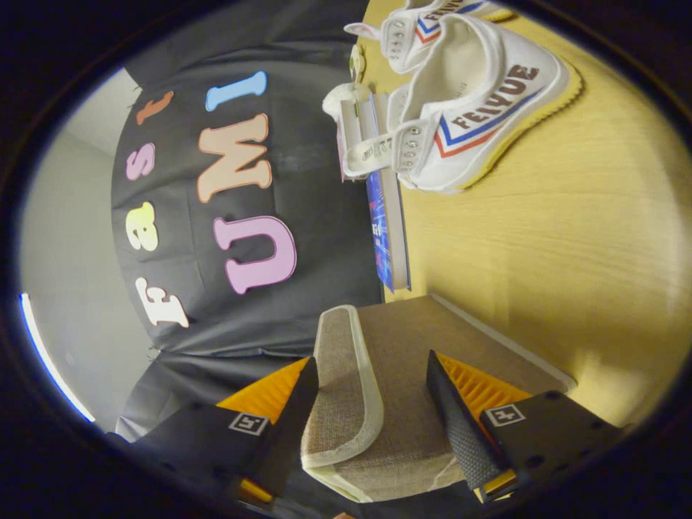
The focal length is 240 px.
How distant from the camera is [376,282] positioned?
35.01 inches

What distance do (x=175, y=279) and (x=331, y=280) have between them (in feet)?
2.409

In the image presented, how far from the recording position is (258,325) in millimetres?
934

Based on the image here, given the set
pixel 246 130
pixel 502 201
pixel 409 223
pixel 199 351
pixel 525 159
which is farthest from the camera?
pixel 199 351

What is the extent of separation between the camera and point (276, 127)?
0.731 metres

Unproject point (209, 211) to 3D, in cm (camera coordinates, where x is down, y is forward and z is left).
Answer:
(-21.9, 80.7, 54.4)

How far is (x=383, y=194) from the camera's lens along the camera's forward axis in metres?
0.428

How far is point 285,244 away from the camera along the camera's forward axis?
849 mm

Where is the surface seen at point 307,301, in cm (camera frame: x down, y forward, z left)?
(18.8, 90.7, 15.4)

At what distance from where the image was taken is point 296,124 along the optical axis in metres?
0.731

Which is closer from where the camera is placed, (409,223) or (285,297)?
(409,223)

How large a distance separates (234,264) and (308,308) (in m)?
0.358

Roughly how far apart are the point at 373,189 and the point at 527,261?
1.329ft

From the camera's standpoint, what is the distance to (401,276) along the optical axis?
17.88 inches

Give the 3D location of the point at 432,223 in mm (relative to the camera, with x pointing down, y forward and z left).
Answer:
(-61, 323, -124)

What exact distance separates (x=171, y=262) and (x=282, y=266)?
0.555 metres

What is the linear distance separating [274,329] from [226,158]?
0.821 meters

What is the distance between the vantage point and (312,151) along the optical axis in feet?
2.502

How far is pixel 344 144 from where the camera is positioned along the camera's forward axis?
0.398 m

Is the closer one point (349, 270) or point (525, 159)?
point (525, 159)

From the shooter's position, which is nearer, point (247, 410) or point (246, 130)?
point (247, 410)

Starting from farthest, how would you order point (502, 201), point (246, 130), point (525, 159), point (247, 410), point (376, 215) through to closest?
point (246, 130)
point (376, 215)
point (502, 201)
point (525, 159)
point (247, 410)

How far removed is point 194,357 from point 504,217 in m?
1.394
